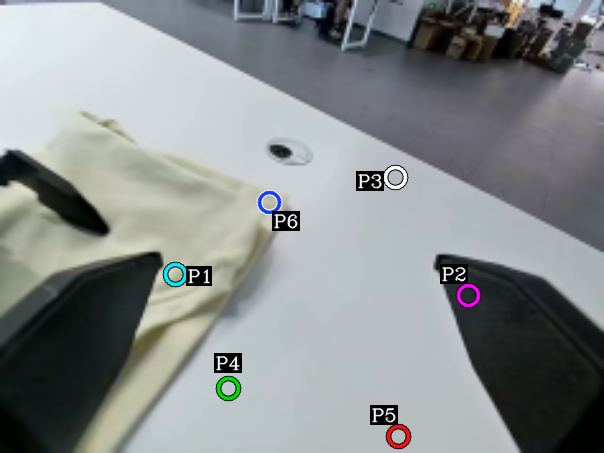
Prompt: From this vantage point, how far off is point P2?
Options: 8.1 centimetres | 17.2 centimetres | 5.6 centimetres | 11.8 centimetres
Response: 8.1 centimetres

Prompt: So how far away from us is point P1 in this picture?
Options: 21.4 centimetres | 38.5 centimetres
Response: 21.4 centimetres

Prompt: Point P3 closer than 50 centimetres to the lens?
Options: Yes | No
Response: Yes

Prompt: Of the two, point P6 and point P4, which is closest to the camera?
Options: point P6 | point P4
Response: point P4

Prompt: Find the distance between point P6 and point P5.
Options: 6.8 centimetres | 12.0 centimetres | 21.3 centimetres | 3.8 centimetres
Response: 21.3 centimetres

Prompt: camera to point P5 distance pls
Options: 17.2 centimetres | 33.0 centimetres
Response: 17.2 centimetres

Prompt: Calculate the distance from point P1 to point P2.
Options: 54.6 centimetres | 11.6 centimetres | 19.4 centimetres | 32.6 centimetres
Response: 19.4 centimetres

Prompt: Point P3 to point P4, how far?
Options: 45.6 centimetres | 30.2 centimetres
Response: 30.2 centimetres

